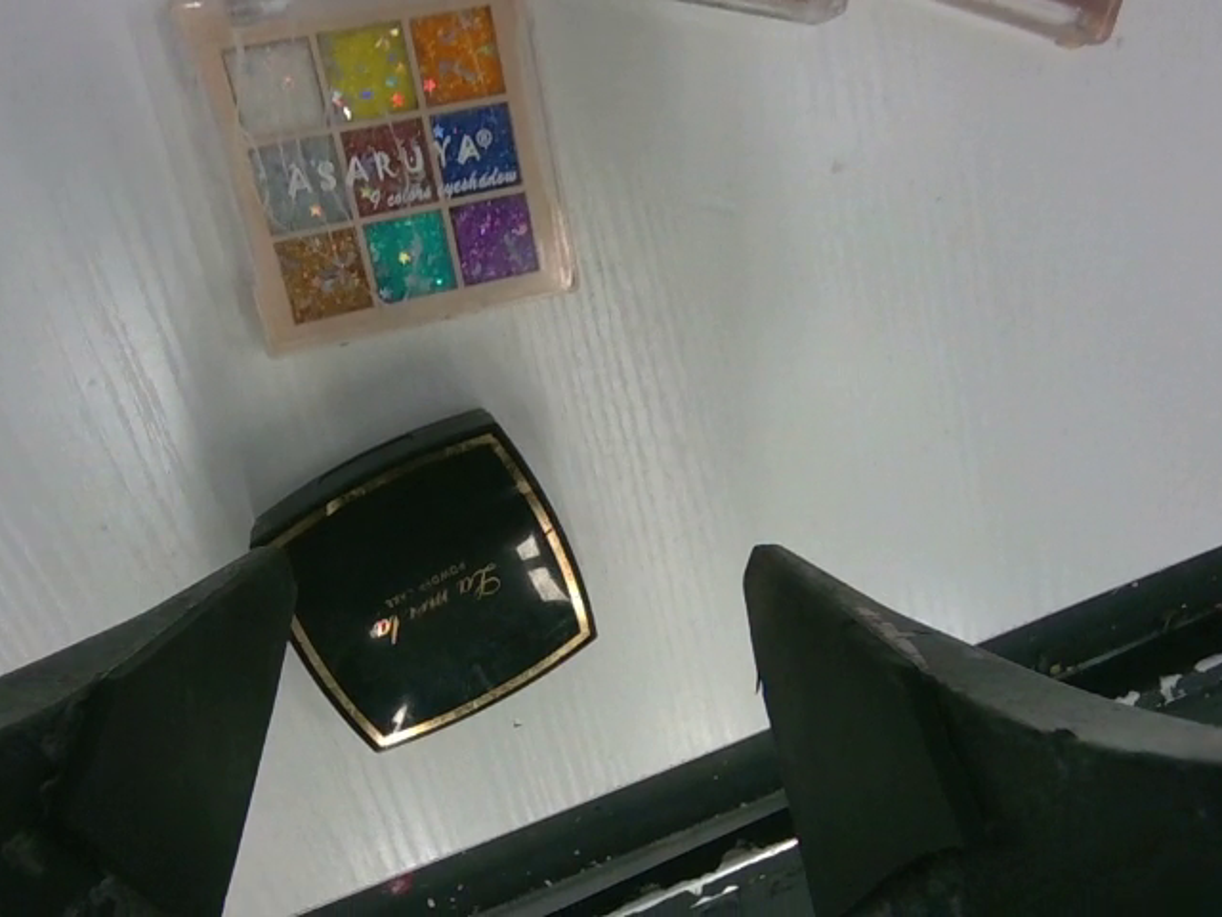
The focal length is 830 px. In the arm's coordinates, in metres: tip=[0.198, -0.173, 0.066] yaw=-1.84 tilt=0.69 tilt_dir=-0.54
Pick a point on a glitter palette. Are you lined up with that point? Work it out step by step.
Glitter palette: pixel (371, 94)
Spot straight below the gripper: (482, 505)
Error right in the image ~ -0.020 m
Error up in the image ~ 0.088 m
Image right, in the arm's axes = (cos(yaw), sin(yaw)) = (cos(-1.84), sin(-1.84)) = (-0.266, -0.964)
Image up, in the arm's axes = (-sin(yaw), cos(yaw)) = (0.964, -0.266)
Move = error right * image right + error up * image up = -0.020 * (-0.266, -0.964) + 0.088 * (0.964, -0.266) = (0.090, -0.004) m
Goal = tip + move = (0.198, -0.173) + (0.090, -0.004) = (0.288, -0.177) m
Length of the move = sqrt(0.090**2 + (-0.004)**2) = 0.090 m
Lined up (within 0.02 m)? 0.090 >= 0.02, so no
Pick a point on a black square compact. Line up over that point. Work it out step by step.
Black square compact: pixel (440, 583)
Spot straight below the gripper: (482, 505)
Error right in the image ~ -0.010 m
Error up in the image ~ -0.018 m
Image right, in the arm's axes = (cos(yaw), sin(yaw)) = (cos(-1.84), sin(-1.84)) = (-0.266, -0.964)
Image up, in the arm's axes = (-sin(yaw), cos(yaw)) = (0.964, -0.266)
Move = error right * image right + error up * image up = -0.010 * (-0.266, -0.964) + (-0.018) * (0.964, -0.266) = (-0.015, 0.014) m
Goal = tip + move = (0.198, -0.173) + (-0.015, 0.014) = (0.183, -0.159) m
Length of the move = sqrt((-0.015)**2 + 0.014**2) = 0.021 m
Lined up before the move (within 0.02 m)? 0.021 >= 0.02, so no
